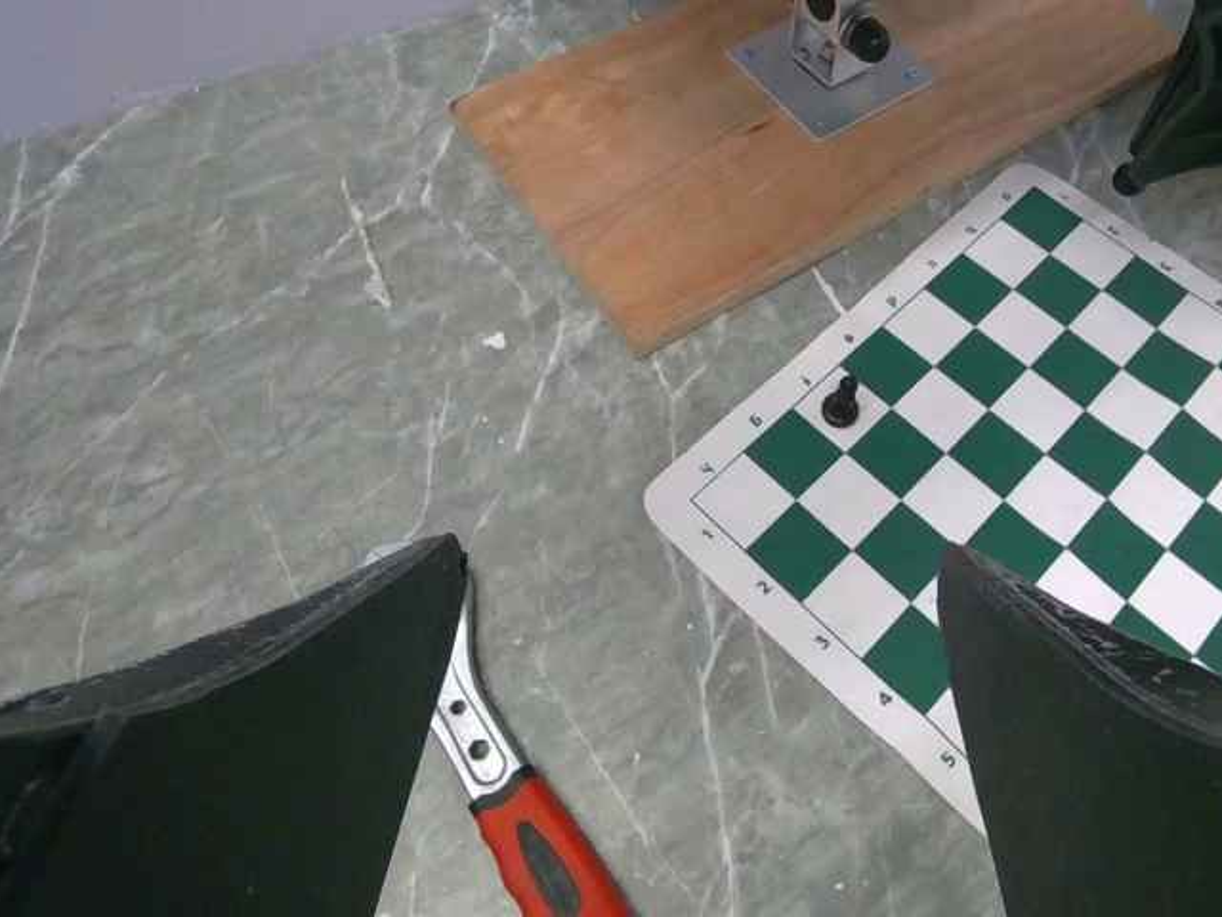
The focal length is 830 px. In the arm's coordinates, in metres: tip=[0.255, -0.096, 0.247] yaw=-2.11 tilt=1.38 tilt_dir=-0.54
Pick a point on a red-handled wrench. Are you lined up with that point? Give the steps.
Red-handled wrench: at (556, 877)
Spot straight below the gripper: (703, 760)
Gap right in the image: about -0.057 m
Gap up in the image: about -0.047 m
Image right, in the arm's axes = (cos(yaw), sin(yaw)) = (cos(-2.11), sin(-2.11)) = (-0.513, -0.858)
Image up, in the arm's axes = (-sin(yaw), cos(yaw)) = (0.858, -0.513)
Move = gap right * image right + gap up * image up = -0.057 * (-0.513, -0.858) + (-0.047) * (0.858, -0.513) = (-0.011, 0.073) m
New position = tip + move = (0.255, -0.096) + (-0.011, 0.073) = (0.244, -0.023) m
Length of the move = sqrt((-0.011)^2 + 0.073^2) = 0.074 m
Lined up (within 0.02 m)? 0.074 >= 0.02, so no
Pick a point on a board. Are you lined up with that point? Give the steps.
Board: at (1106, 430)
Spot straight below the gripper: (703, 760)
Gap right in the image: about 0.207 m
Gap up in the image: about 0.166 m
Image right, in the arm's axes = (cos(yaw), sin(yaw)) = (cos(-2.11), sin(-2.11)) = (-0.513, -0.858)
Image up, in the arm's axes = (-sin(yaw), cos(yaw)) = (0.858, -0.513)
Move = gap right * image right + gap up * image up = 0.207 * (-0.513, -0.858) + 0.166 * (0.858, -0.513) = (0.036, -0.263) m
New position = tip + move = (0.255, -0.096) + (0.036, -0.263) = (0.291, -0.359) m
Length of the move = sqrt(0.036^2 + (-0.263)^2) = 0.265 m
Lined up (within 0.02 m)? 0.265 >= 0.02, so no
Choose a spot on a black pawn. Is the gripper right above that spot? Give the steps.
Black pawn: at (837, 402)
Spot straight below the gripper: (703, 760)
Gap right in the image: about 0.063 m
Gap up in the image: about 0.171 m
Image right, in the arm's axes = (cos(yaw), sin(yaw)) = (cos(-2.11), sin(-2.11)) = (-0.513, -0.858)
Image up, in the arm's axes = (-sin(yaw), cos(yaw)) = (0.858, -0.513)
Move = gap right * image right + gap up * image up = 0.063 * (-0.513, -0.858) + 0.171 * (0.858, -0.513) = (0.114, -0.142) m
New position = tip + move = (0.255, -0.096) + (0.114, -0.142) = (0.369, -0.238) m
Length of the move = sqrt(0.114^2 + (-0.142)^2) = 0.182 m
Lined up (within 0.02 m)? 0.182 >= 0.02, so no
